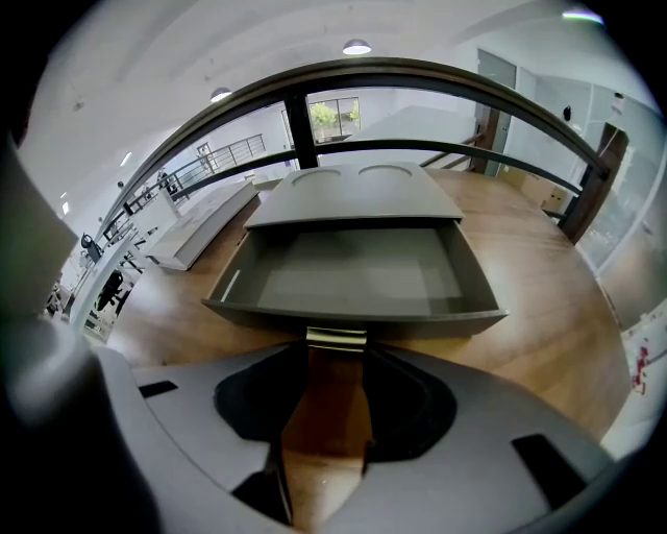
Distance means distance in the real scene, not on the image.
the point at <207, 275> ↔ the point at <367, 262> distance	23 cm
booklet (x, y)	booklet not found
